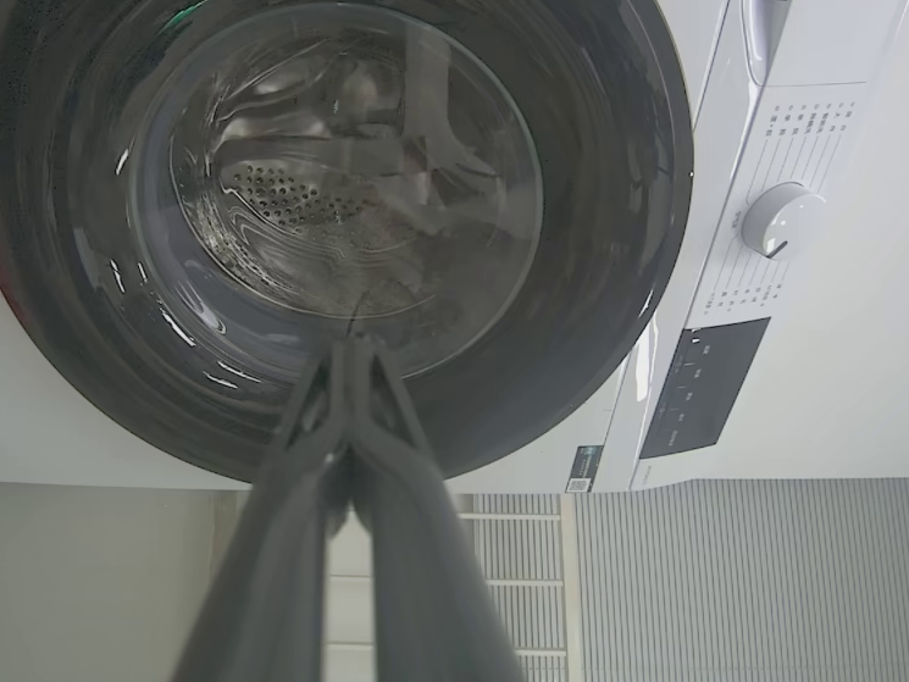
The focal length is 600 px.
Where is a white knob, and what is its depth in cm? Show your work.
Pixel: (779, 221)
Edge pixels: (763, 255), (803, 187)
Size in pixels = √((803 − 763)² + (255 − 187)²) = 79 px
Real size ≈ 5.6 cm
Distance from the camera = focal length × real size / size in pixels = 600 × 5.6 / 79 = 42.5 cm
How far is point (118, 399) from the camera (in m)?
0.483
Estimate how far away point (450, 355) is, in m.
0.499
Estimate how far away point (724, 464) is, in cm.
60.8
